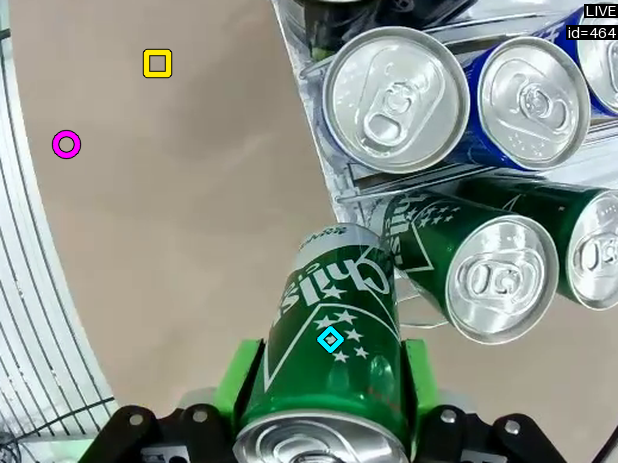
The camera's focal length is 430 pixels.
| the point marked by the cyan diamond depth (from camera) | 11.6 centimetres |
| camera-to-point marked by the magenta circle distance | 28.2 centimetres |
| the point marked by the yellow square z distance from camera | 27.2 centimetres |
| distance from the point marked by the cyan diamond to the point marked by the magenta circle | 26.8 centimetres |
